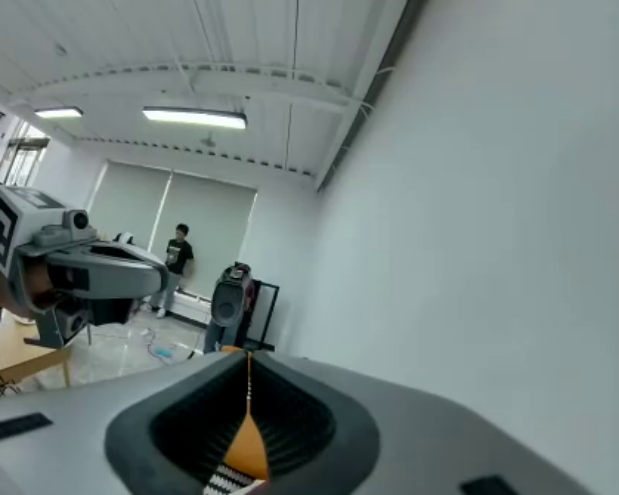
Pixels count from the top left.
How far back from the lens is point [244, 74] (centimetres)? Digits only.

156

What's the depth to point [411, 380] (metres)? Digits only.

0.58

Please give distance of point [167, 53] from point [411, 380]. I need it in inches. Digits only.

103

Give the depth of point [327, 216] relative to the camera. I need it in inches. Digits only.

109

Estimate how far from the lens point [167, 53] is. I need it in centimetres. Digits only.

130

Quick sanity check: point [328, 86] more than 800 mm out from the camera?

Yep.

